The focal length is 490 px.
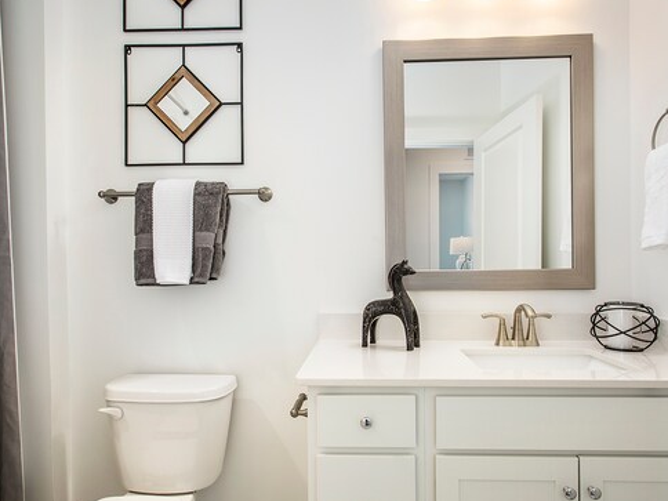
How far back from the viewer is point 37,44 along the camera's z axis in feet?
5.35

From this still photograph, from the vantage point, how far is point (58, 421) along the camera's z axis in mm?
1655

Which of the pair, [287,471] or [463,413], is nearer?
[463,413]

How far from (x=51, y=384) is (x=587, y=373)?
5.39ft

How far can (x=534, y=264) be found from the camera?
166cm

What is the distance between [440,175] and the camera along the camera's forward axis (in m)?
1.66

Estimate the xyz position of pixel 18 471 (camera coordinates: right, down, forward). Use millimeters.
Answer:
(-937, 656, 1417)

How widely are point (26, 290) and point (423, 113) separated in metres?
1.46

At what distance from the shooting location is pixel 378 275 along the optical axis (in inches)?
66.9

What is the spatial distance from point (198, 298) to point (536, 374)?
1.11 m

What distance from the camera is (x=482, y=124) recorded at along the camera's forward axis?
165 cm

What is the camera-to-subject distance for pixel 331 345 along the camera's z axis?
62.7 inches

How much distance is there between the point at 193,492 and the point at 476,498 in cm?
88

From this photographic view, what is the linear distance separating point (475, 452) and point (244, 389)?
848 millimetres

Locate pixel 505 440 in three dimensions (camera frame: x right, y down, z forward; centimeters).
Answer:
(41, 45, 115)

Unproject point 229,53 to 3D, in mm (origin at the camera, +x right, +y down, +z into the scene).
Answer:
(-366, -692, 1725)

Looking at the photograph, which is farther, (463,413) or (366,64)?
(366,64)

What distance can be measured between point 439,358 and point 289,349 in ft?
1.82

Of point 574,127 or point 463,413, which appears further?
point 574,127

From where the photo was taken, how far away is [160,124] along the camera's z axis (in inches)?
68.0

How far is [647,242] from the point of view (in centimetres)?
140
